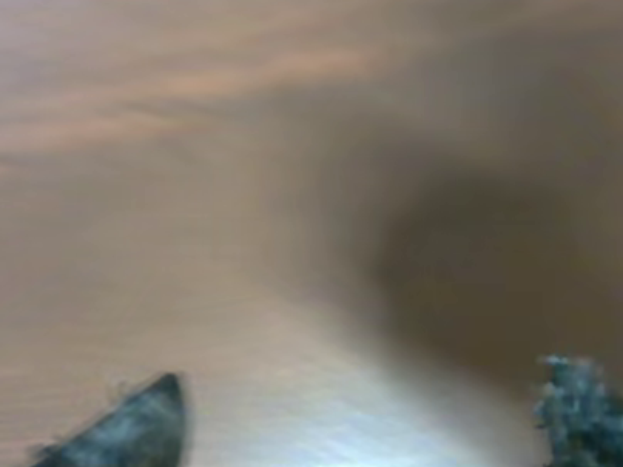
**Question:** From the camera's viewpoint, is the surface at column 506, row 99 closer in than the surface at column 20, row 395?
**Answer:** Yep

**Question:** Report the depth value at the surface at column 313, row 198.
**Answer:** Maybe 206 mm.

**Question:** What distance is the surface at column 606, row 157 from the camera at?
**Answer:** Somewhere near 177 mm.

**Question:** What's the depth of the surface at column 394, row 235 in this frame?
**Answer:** About 194 mm.

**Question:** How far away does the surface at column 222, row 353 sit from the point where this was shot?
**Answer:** It's roughly 202 mm from the lens.

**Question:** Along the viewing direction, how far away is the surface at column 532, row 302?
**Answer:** 173 mm from the camera.

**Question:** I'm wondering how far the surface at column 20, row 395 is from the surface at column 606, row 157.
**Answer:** Somewhere around 258 mm.

